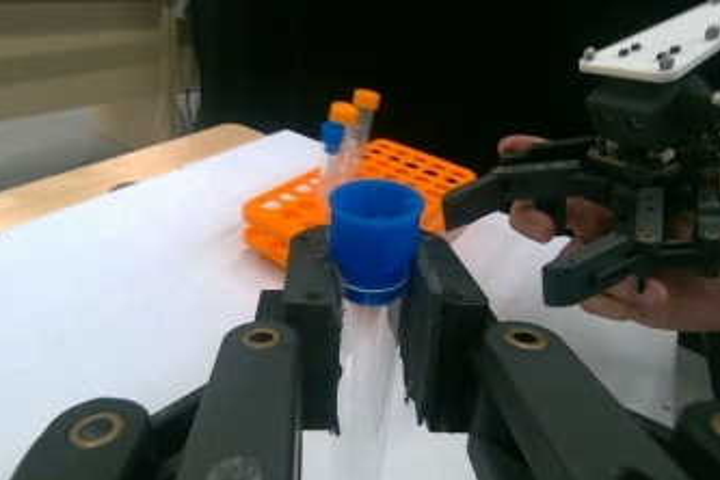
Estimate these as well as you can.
Does moving the blue cap near (377, 206) to where the orange rack near (288, 210) is mean moving it farther from the camera or closer to the camera?
A. closer
B. farther
-> B
Based on the image, is the blue cap near (377, 206) more than 40 mm across?
A. No
B. Yes
-> A
